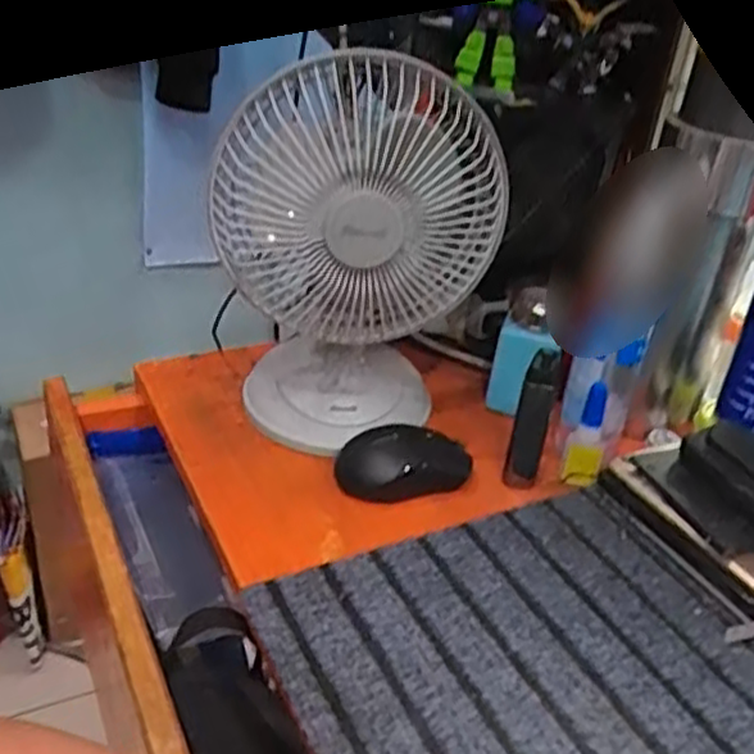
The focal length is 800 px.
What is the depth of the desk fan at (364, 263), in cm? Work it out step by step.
Endpoints: (335, 50), (335, 454)
Actual size ≈ 29.8 cm
Apparent size = 454 - 50 = 404 px
Depth = focal length · actual size / apparent size = 800 · 29.8 / 404 = 59.0 cm
